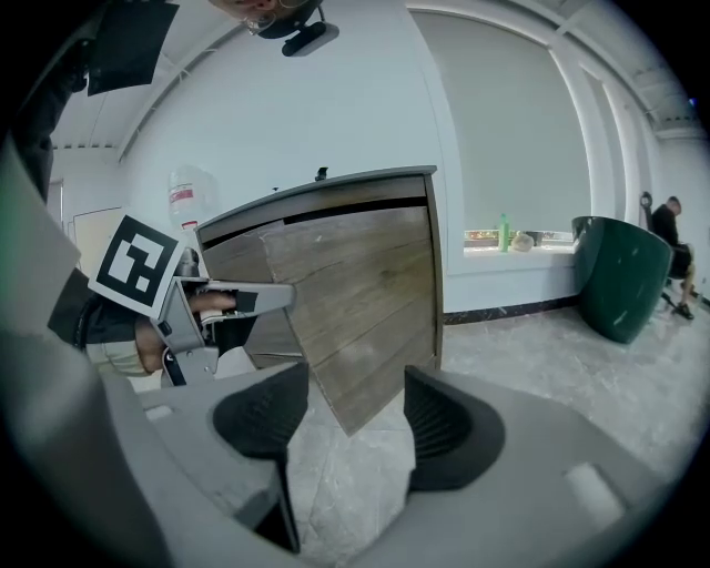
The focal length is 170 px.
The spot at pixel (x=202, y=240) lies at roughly 46.0 cm from the camera.
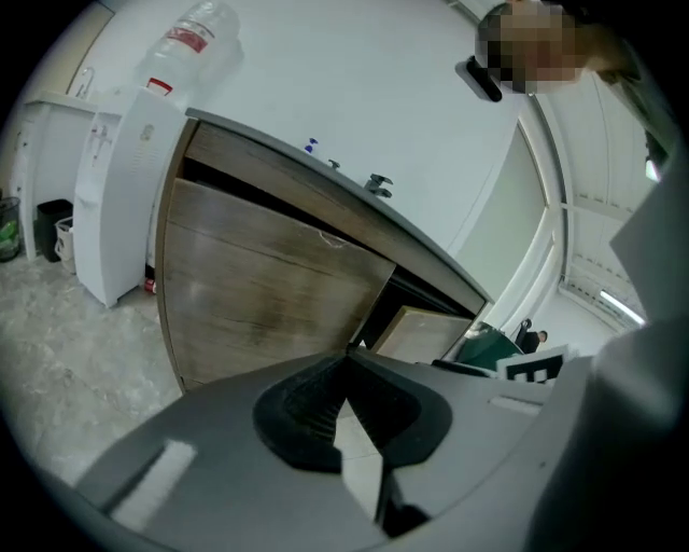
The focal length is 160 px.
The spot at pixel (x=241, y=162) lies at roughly 15.2 cm from the camera.
